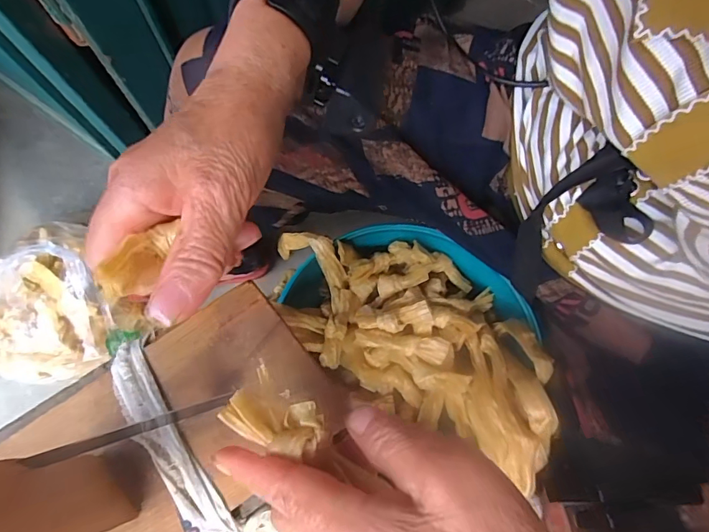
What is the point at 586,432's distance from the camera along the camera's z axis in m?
0.386

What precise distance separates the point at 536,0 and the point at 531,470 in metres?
0.862

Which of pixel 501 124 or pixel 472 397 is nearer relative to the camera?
pixel 501 124

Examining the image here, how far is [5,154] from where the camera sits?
744 mm

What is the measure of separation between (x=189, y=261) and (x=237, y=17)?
0.130 meters

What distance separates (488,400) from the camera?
428mm

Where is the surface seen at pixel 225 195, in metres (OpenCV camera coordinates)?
(-0.053, -0.029, 0.187)

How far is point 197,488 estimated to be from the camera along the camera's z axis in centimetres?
24.2

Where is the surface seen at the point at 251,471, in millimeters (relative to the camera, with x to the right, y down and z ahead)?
(-44, 88, 195)

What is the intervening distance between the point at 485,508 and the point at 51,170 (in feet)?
2.736

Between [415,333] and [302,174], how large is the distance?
20.9 centimetres

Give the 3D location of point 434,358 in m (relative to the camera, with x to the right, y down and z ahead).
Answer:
(0.082, 0.095, 0.470)

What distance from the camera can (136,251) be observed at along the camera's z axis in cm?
18.9

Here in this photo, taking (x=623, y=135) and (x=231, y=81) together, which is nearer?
(x=231, y=81)

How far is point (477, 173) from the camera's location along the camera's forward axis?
393 mm

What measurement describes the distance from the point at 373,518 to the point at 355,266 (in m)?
0.335

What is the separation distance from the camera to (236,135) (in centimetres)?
19.4

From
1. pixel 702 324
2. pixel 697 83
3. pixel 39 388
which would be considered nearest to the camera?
pixel 697 83

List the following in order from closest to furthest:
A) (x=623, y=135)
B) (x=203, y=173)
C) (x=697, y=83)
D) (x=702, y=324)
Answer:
(x=203, y=173) → (x=697, y=83) → (x=623, y=135) → (x=702, y=324)

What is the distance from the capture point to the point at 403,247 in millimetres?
493

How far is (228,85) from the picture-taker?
202 mm

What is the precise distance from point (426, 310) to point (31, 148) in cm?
71.3

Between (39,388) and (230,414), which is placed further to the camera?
(39,388)
